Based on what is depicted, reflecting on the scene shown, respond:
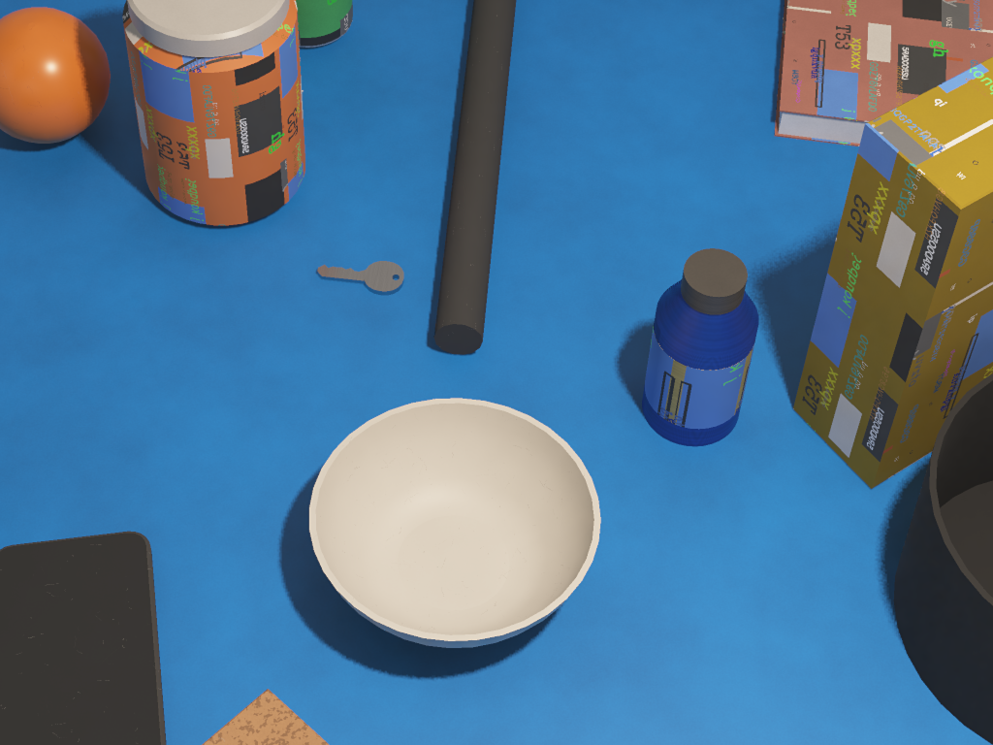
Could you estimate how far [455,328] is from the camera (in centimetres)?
102.4

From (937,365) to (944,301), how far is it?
5.4cm

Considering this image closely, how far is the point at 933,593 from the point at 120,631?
36.7 centimetres

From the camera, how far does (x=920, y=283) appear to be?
2.904 ft

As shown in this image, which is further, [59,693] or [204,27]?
[204,27]

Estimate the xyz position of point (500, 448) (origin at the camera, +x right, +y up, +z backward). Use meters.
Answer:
(0.002, -0.037, -0.975)

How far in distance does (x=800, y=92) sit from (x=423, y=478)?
0.336m

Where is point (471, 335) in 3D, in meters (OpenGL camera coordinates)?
(-0.013, 0.019, -1.028)

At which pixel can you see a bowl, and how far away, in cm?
[454, 522], 97.3 cm

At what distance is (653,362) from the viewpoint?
986 mm

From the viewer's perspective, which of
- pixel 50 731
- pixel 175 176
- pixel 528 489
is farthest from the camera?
pixel 175 176

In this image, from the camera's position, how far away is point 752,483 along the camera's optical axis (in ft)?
3.277

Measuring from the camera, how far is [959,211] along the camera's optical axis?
0.839 meters

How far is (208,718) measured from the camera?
90.9 centimetres

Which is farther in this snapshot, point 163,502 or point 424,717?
point 163,502

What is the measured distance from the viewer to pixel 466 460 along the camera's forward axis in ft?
3.214

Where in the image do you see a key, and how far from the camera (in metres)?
[370, 276], 1.068 metres

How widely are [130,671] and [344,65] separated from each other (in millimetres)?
413

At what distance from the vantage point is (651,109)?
115.7cm
